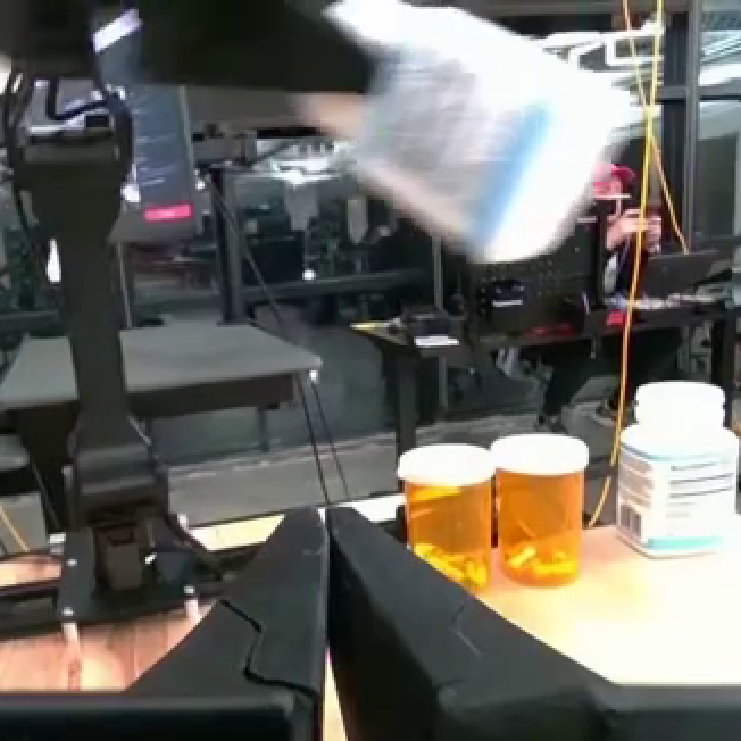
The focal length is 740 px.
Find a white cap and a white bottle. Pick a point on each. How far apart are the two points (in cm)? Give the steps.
White cap: at (548, 455), depth: about 35.7 cm
White bottle: at (680, 444), depth: about 35.5 cm
Offset across the image: about 6.4 cm
Depth offset = 35.7 - 35.5 = 0.2 cm
Straight-line distance = sqrt(offset across the image^2 + depth offset^2) = sqrt(6.4^2 + 0.2^2) = 6.4 cm
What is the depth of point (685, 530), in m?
0.363
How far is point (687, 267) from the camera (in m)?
2.588
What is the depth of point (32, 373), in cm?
113.2
